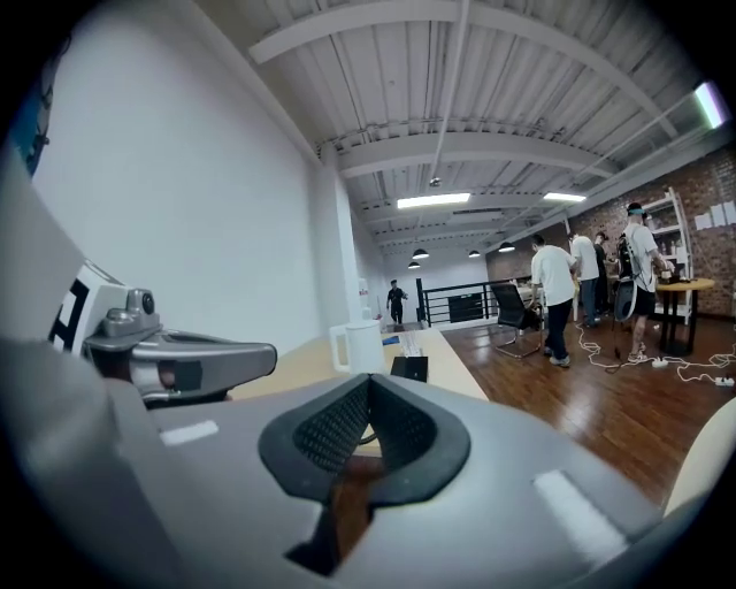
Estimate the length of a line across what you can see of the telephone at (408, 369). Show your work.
True span ≈ 11.3 cm
Edge pixels: (391, 369), (427, 369)
Span in pixels = 427 - 391 = 36 px
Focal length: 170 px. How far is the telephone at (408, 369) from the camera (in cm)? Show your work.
Depth = focal length * true span / span in pixels = 170 * 11.3 / 36 = 53.4 cm
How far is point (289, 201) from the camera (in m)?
1.22
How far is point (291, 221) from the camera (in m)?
1.25
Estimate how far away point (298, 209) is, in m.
1.35
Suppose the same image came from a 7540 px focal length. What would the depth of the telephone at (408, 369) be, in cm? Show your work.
Depth = focal length * true span / span in pixels = 7540 * 11.3 / 36 = 2366.7 cm
